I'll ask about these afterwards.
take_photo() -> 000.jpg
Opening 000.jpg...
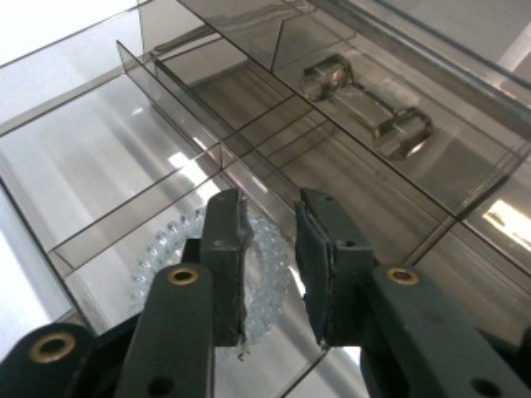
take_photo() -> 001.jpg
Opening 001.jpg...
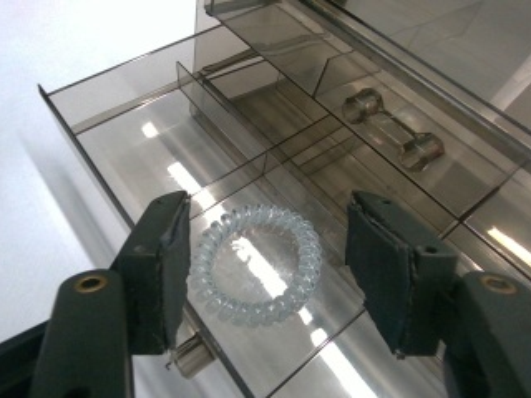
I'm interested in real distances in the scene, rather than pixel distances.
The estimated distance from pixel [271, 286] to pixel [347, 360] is 47 mm.
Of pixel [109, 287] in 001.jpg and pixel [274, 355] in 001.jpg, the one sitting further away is pixel [274, 355] in 001.jpg.
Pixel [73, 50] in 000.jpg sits 141 mm from the camera.
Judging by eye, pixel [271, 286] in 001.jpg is 177 mm from the camera.
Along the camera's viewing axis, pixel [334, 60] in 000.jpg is 99 mm out.
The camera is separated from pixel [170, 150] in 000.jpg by 188 mm.
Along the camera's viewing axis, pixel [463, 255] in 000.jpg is 182 mm out.
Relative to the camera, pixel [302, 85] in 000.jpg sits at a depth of 101 mm.
